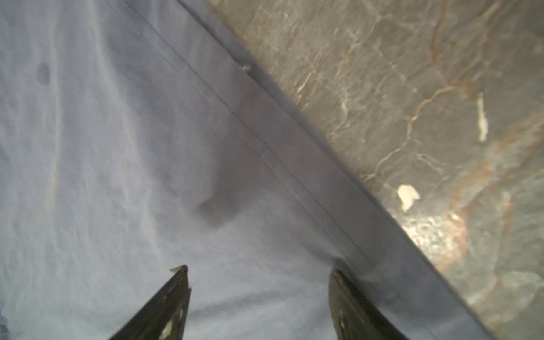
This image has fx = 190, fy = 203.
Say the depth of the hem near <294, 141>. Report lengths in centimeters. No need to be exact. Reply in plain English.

From the viewpoint of this photo, the hem near <294, 141> is 9 cm away.

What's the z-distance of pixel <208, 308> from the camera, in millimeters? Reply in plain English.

The estimated depth of pixel <208, 308> from the camera is 130 mm.

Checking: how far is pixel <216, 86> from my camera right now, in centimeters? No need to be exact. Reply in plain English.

The estimated depth of pixel <216, 86> from the camera is 10 cm.

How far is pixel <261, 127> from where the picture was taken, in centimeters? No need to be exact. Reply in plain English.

The distance between the lens and pixel <261, 127> is 9 cm.

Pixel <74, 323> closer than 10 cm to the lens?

no

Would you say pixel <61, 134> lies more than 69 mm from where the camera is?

yes

